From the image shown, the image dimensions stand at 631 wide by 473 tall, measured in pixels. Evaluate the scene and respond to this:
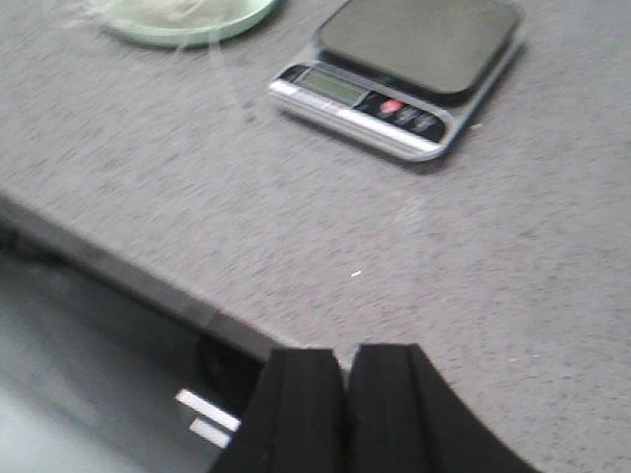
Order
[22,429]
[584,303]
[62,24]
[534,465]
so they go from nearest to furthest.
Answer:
[534,465] < [584,303] < [62,24] < [22,429]

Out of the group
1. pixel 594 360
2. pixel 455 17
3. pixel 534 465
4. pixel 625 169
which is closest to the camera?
pixel 534 465

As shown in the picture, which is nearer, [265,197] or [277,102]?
[265,197]

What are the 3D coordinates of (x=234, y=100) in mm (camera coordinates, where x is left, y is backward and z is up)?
(65, -475, 109)

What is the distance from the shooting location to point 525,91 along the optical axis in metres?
0.488

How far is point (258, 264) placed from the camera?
1.229ft

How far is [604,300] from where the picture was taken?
0.360 meters

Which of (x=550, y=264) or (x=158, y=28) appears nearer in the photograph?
(x=550, y=264)

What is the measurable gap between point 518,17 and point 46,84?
0.392 meters

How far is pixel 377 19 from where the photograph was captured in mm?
486

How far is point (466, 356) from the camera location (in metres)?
0.336

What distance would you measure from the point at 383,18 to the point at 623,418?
34.5 cm

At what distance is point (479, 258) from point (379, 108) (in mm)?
138

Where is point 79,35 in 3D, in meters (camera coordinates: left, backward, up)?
(0.208, -0.527, 0.177)

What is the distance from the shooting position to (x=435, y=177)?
16.70 inches

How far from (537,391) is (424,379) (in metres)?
0.255

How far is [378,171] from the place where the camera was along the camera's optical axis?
0.427 m

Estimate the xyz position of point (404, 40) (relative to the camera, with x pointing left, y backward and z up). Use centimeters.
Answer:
(-7.1, -46.9, 15.7)

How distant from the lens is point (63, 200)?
0.406 meters

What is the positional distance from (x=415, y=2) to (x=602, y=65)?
6.88 inches

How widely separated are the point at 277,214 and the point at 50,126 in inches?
7.65

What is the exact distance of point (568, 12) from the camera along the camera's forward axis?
56.6 centimetres
